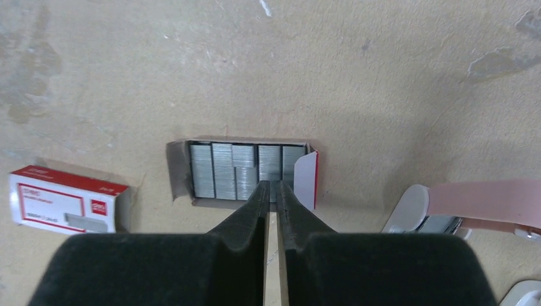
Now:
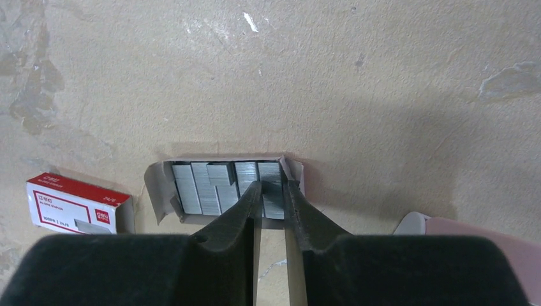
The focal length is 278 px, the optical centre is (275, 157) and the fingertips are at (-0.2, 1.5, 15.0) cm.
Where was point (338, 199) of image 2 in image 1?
[343, 178]
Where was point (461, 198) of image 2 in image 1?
[454, 171]
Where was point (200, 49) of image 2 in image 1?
[214, 32]
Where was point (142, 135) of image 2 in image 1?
[146, 120]
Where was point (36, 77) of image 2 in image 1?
[30, 60]
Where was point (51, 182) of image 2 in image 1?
[39, 173]
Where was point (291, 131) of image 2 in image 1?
[300, 112]
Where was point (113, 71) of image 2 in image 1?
[119, 53]
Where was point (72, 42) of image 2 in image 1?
[76, 23]
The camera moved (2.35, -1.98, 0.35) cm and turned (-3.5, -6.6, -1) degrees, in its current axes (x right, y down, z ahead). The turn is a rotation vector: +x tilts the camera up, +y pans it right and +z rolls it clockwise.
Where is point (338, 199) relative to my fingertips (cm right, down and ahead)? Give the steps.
Match in image 1: (343, 178)
Lens distortion: small
With the camera's turn undone = (343, 178) rotated by (3.5, 6.6, 1) degrees = (378, 163)
Shift in x = 378 - 338 = 40 px
Pixels from centre = 378 - 275 = 103 px
Depth = (focal length * move right - pixels from centre * move ahead) / shift = (278 * 2.35 - 103 * 0.35) / 40 = (653.3 - 36.05) / 40 = 617.25 / 40 = 15.4 cm
Right of the camera = (x - centre x) * depth / focal length = (338 - 275) * 15.4 / 278 = 3.5 cm
Down from the camera = (y - centre y) * depth / focal length = (199 - 157) * 15.4 / 278 = 2.3 cm
Offset = (right, down, depth) - fingertips = (3.5, 2.3, 15.4) - (-0.2, 1.5, 15.0) = (3.7, 0.8, 0.4) cm
Between the fingers? maybe
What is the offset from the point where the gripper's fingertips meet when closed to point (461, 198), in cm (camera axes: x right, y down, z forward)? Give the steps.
Match in image 1: (454, 171)
Lens distortion: small
With the camera's turn undone = (454, 171) rotated by (3.5, 6.6, 1) degrees = (503, 158)
Shift in x = 503 - 461 = 42 px
Pixels from centre = 503 - 275 = 228 px
Depth = (focal length * move right - pixels from centre * move ahead) / shift = (278 * 2.35 - 228 * 0.35) / 42 = (653.3 - 79.8) / 42 = 573.5 / 42 = 13.7 cm
Right of the camera = (x - centre x) * depth / focal length = (461 - 275) * 13.7 / 278 = 9.2 cm
Down from the camera = (y - centre y) * depth / focal length = (198 - 157) * 13.7 / 278 = 2.0 cm
Offset = (right, down, depth) - fingertips = (9.2, 2.0, 13.7) - (-0.2, 1.5, 15.0) = (9.4, 0.5, -1.3) cm
Between the fingers? no
